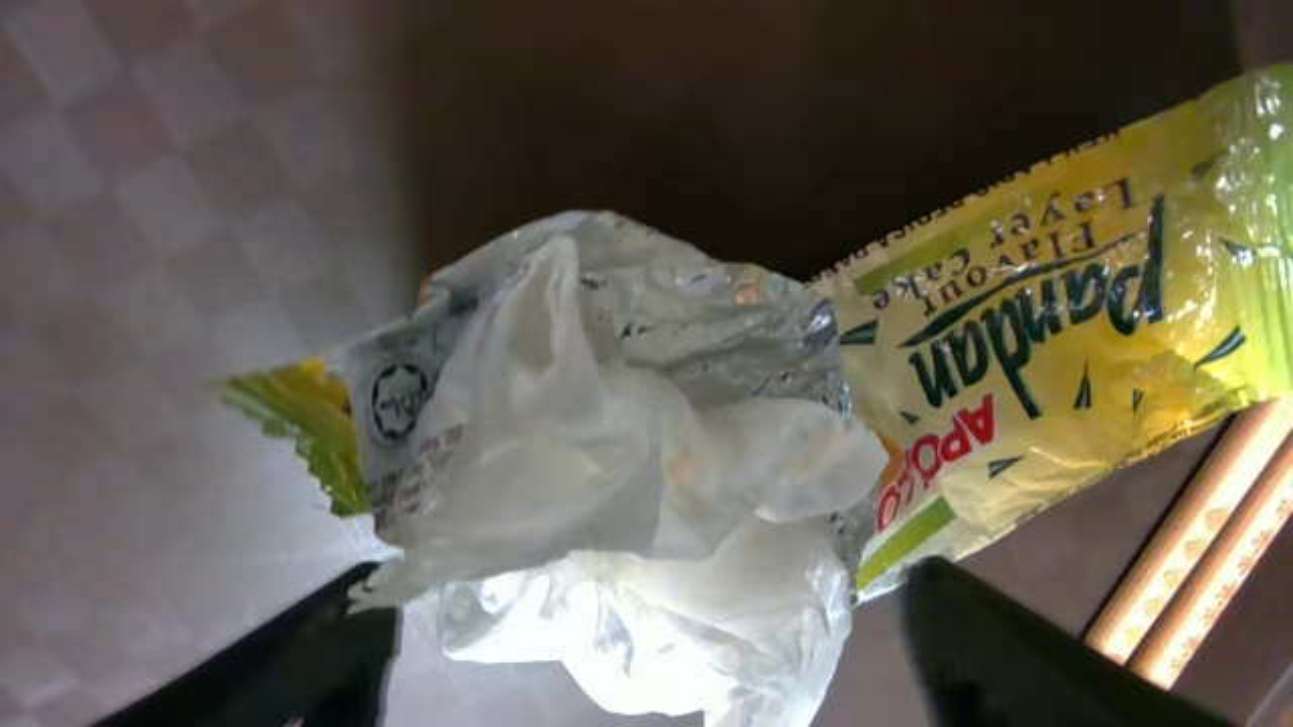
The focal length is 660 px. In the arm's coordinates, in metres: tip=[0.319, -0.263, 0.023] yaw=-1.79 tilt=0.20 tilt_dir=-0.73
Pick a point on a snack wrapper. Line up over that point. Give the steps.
Snack wrapper: at (1065, 320)
Where the gripper would land: (643, 597)
Offset right in the image: about 0.070 m
Offset up in the image: about 0.037 m
Image right, in the arm's axes = (cos(yaw), sin(yaw)) = (cos(-1.79), sin(-1.79)) = (-0.217, -0.976)
Image up, in the arm's axes = (-sin(yaw), cos(yaw)) = (0.976, -0.217)
Move = offset right * image right + offset up * image up = 0.070 * (-0.217, -0.976) + 0.037 * (0.976, -0.217) = (0.021, -0.076) m
Target = tip + move = (0.319, -0.263) + (0.021, -0.076) = (0.340, -0.339) m
Distance to move = sqrt(0.021^2 + (-0.076)^2) = 0.079 m
Lined up before moving (within 0.02 m)? 0.079 >= 0.02, so no
